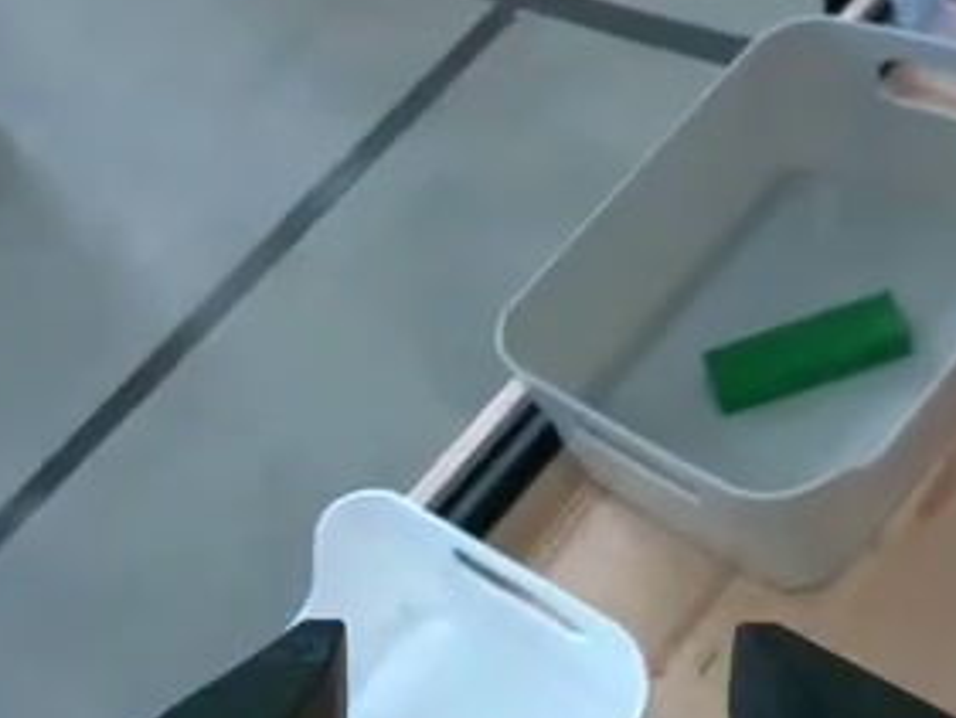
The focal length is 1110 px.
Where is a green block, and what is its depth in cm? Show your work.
Position in the image: (808, 348)
Edges: (708, 386), (908, 319)
Size in pixels = √((908 − 708)² + (386 − 319)²) = 211 px
Actual size ≈ 7.8 cm
Distance = focal length × actual size / size in pixels = 1110 × 7.8 / 211 = 41.0 cm
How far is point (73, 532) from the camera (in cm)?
181.9
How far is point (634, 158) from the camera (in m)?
1.807
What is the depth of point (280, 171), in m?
2.147
